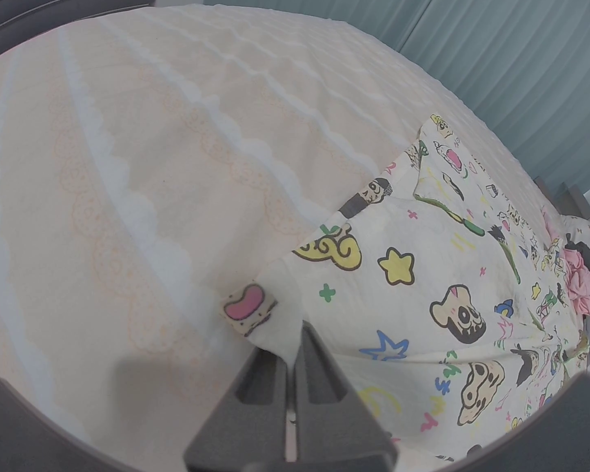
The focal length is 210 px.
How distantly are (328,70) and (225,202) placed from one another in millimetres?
279

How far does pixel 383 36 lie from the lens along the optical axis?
2.810 ft

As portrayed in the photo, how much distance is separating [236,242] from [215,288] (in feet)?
0.08

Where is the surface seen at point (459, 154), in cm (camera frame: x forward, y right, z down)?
(26.7, 26.0, -12.2)

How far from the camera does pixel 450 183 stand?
20.3cm

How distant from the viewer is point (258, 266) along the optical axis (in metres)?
0.10

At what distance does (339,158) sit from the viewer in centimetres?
15.3

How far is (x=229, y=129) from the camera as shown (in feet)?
0.42

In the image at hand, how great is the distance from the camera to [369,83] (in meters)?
0.28

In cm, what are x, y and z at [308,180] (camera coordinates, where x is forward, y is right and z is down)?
(13.1, 0.8, -3.5)

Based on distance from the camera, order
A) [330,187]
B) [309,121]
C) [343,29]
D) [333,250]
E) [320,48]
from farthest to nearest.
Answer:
[343,29]
[320,48]
[309,121]
[330,187]
[333,250]

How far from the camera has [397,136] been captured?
20.5 cm

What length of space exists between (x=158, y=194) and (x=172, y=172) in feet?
0.05

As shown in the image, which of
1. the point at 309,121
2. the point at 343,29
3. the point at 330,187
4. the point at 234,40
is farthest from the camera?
the point at 343,29

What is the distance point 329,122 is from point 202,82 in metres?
0.12

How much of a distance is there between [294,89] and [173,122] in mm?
131

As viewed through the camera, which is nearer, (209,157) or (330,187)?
(209,157)

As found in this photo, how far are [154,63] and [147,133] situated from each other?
0.12m

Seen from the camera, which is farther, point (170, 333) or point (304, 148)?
point (304, 148)

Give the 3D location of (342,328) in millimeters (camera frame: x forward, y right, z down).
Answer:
(91, 21, 42)

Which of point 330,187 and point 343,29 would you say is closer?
point 330,187

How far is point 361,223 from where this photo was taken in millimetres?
119

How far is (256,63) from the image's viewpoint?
0.629 feet
